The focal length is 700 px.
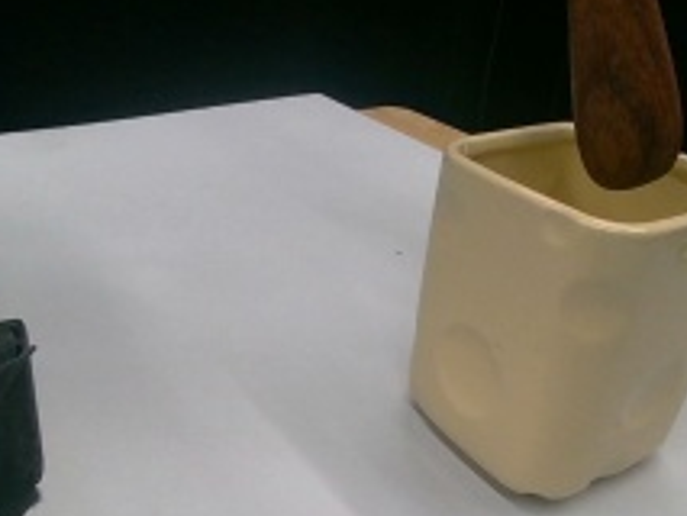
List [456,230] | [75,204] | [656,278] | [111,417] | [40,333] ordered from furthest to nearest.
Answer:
[75,204] > [40,333] > [111,417] > [456,230] > [656,278]

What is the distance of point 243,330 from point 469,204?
141mm

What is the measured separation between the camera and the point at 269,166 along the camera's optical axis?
0.512 metres

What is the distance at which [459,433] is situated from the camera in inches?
9.96

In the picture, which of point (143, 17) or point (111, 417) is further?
point (143, 17)

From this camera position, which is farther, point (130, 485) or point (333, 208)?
point (333, 208)

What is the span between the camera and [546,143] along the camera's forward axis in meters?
0.262

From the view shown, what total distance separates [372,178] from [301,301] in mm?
178

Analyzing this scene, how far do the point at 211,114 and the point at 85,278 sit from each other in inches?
11.52

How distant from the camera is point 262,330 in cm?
32.6

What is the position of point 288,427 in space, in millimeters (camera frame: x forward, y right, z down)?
(268, -21, 66)

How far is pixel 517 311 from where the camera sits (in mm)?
215

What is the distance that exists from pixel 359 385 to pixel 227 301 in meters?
0.089

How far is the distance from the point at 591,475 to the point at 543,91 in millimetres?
1313

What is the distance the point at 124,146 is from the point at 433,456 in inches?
14.40

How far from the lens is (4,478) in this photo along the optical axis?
0.076 meters

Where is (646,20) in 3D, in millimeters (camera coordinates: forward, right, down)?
(202, 85, -66)

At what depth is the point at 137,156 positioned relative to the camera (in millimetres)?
509

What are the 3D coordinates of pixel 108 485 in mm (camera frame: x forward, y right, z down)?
(235, -81, 79)

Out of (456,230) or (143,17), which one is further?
(143,17)

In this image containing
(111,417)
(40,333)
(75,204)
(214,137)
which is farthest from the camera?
(214,137)

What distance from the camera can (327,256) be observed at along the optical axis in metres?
0.398

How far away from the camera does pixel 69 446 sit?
0.250m
